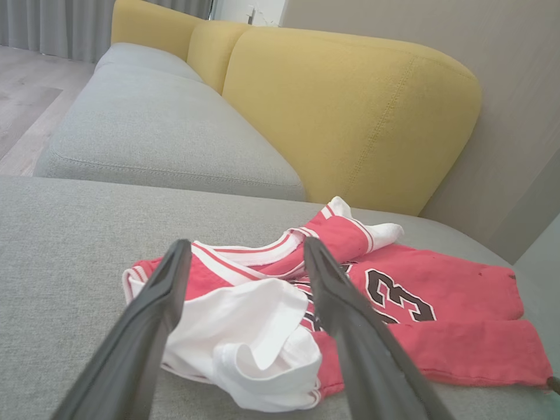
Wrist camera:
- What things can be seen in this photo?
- The photo shows a grey sofa with yellow backrests, a red and white jersey, two dark gripper fingers, a grey curtain, a wall and a pale wood-look floor.
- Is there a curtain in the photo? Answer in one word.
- Yes
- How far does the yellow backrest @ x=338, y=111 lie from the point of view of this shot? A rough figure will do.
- 696mm
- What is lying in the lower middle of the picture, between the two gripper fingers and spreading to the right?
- It is a crumpled red and white sports jersey.
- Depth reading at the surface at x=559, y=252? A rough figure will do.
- 781mm
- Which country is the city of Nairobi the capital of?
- Nairobi is the capital of Kenya.
